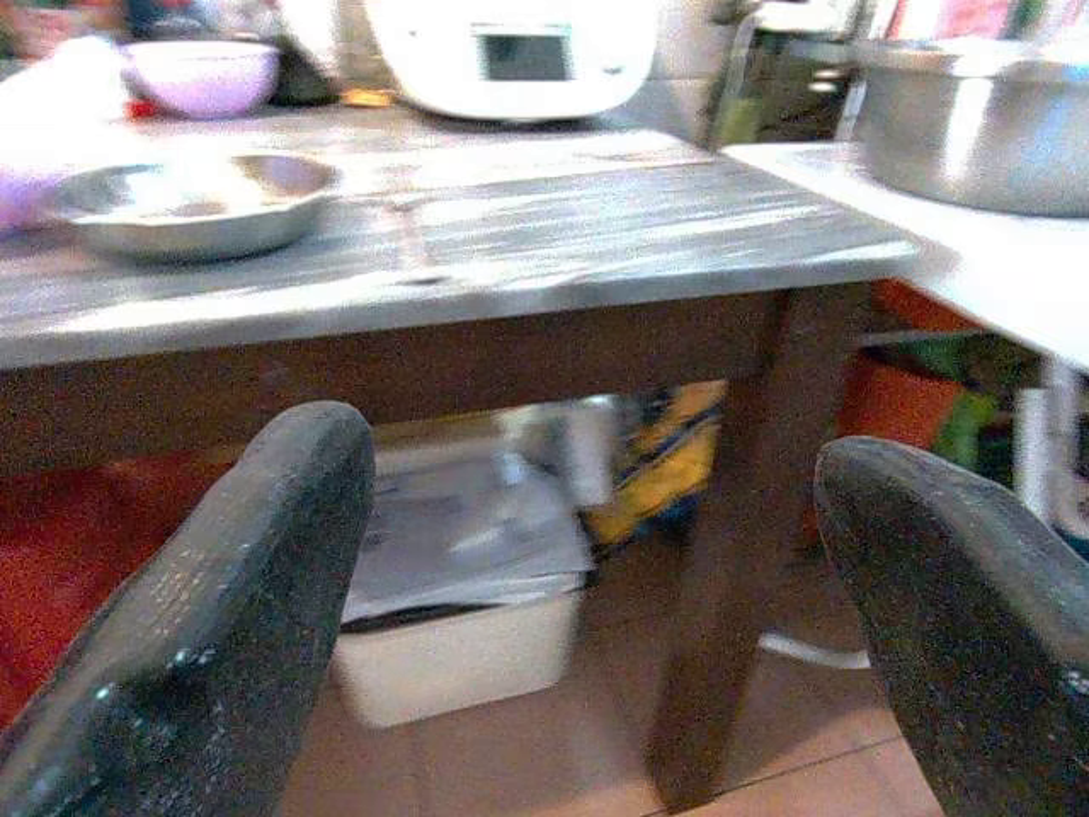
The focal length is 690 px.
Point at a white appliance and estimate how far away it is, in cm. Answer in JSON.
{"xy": [463, 58], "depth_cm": 68.5}
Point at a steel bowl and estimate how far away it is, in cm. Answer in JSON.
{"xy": [977, 123], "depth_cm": 50.3}
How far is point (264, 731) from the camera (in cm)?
6.7
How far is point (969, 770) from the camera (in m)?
0.070
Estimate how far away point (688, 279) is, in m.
0.396
